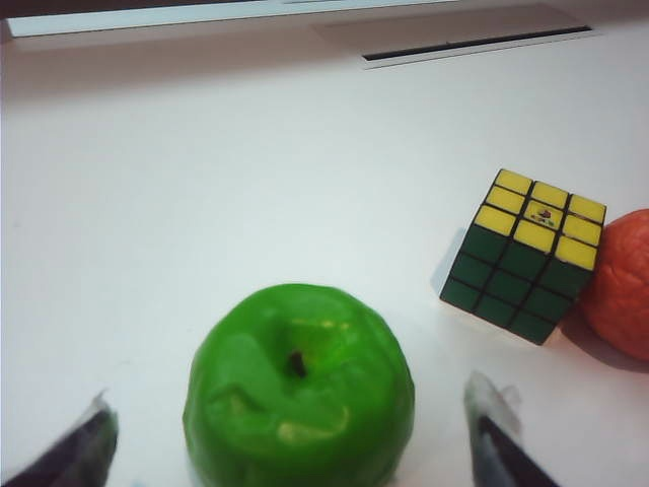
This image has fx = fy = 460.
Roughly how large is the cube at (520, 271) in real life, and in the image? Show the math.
Physical span ~ 7.8 cm
Opposite edges: (496, 324), (559, 189)
Apparent span = sqrt((559 - 496)**2 + (324 - 189)**2) = 149 px
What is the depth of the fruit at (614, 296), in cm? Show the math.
Physical span ~ 6.2 cm
Opposite edges: (614, 221), (614, 346)
Apparent span = 346 - 221 = 125 px
Distance from the camera = focal length * physical span / apparent span = 460 * 6.2 / 125 = 22.8 cm
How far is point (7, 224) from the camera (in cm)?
26.3
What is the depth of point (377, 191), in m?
0.323
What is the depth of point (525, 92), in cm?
46.3
